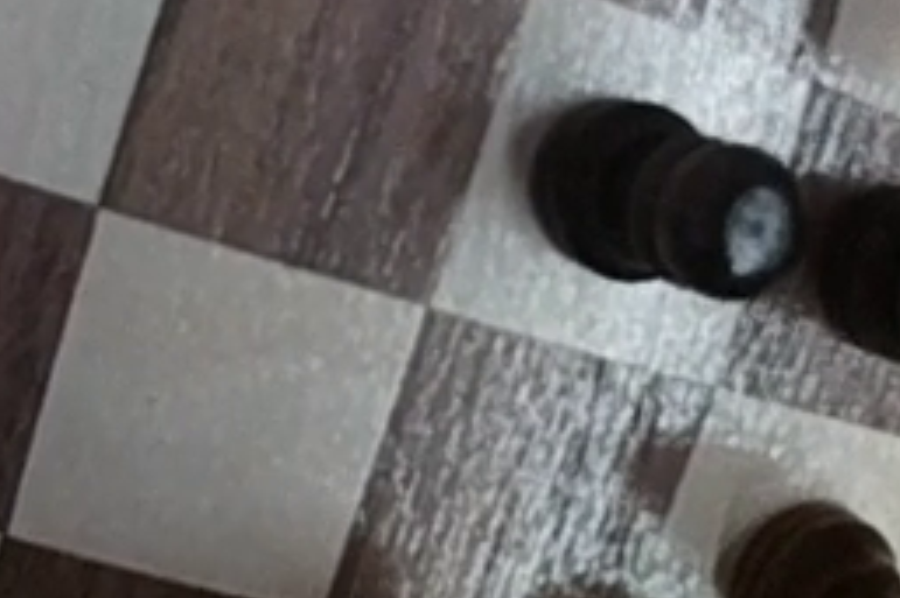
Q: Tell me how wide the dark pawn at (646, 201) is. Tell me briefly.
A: 0.5 inches or so.
